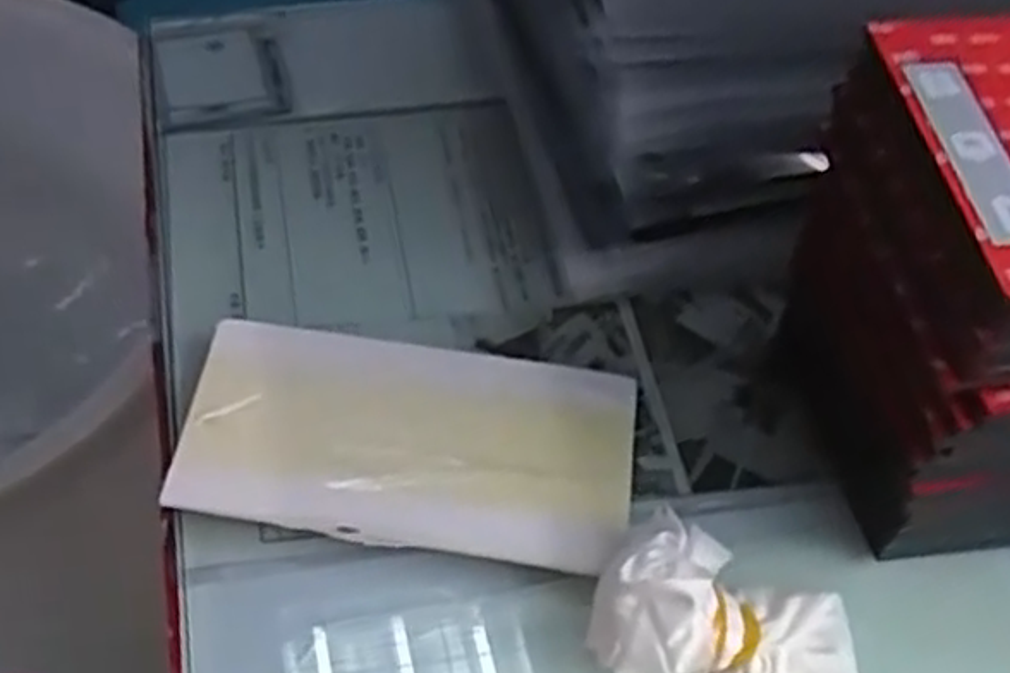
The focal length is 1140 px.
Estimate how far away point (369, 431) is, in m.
0.381
